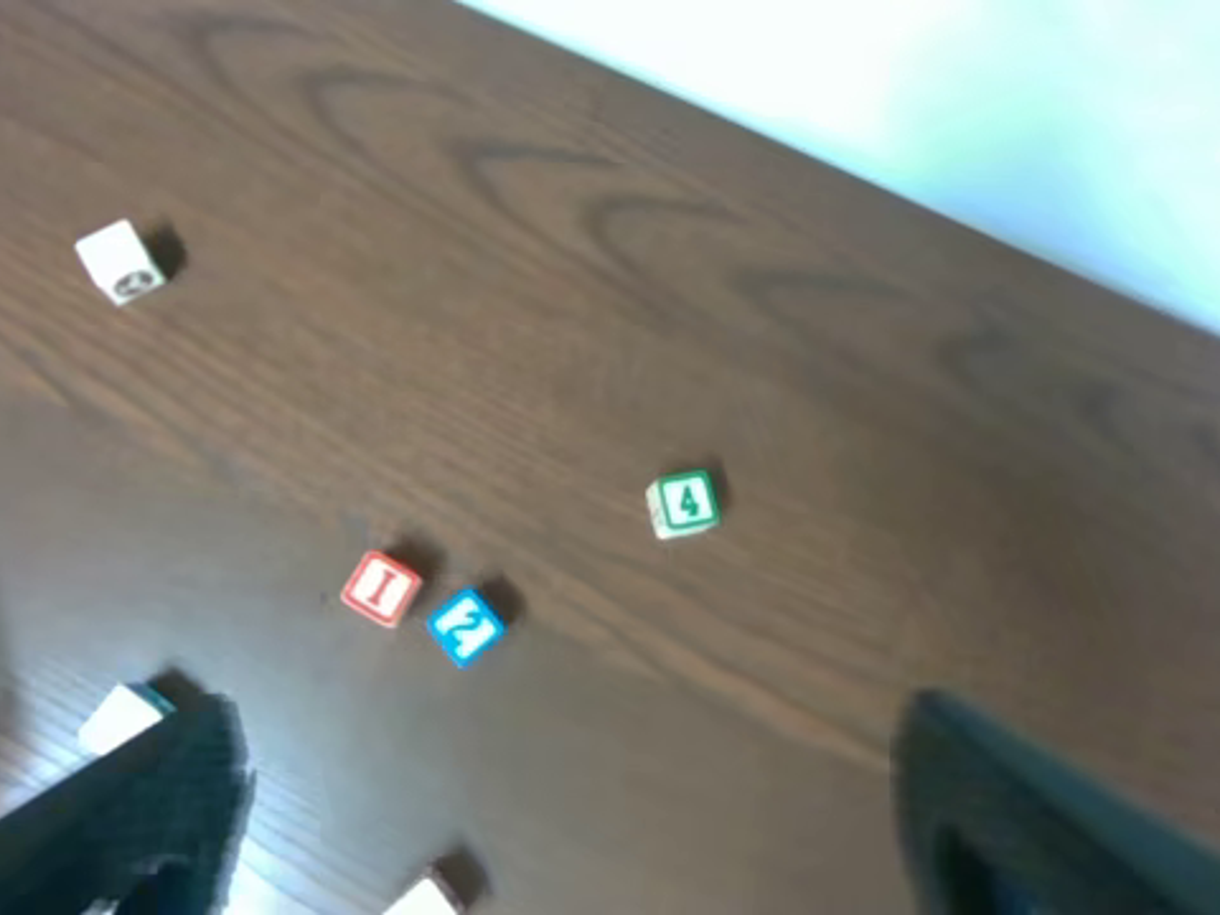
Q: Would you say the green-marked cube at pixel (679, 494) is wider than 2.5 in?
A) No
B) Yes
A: A
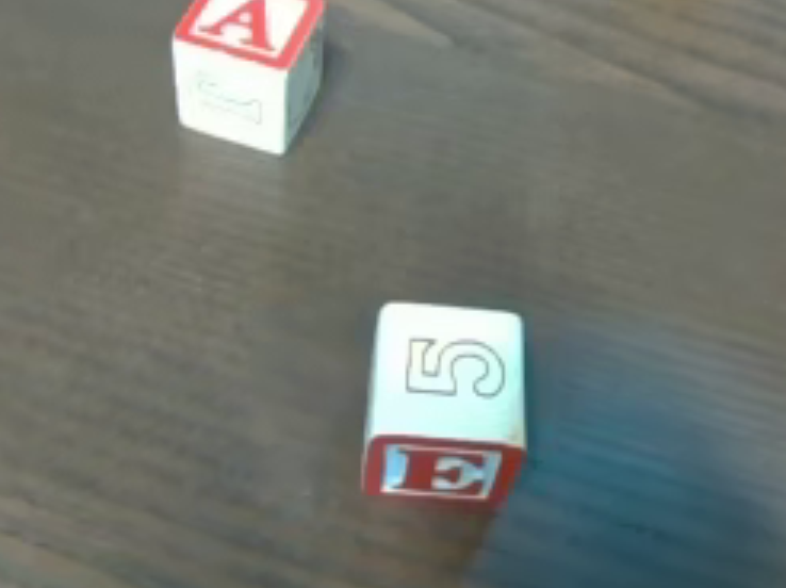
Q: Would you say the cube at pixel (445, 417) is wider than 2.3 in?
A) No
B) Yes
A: A
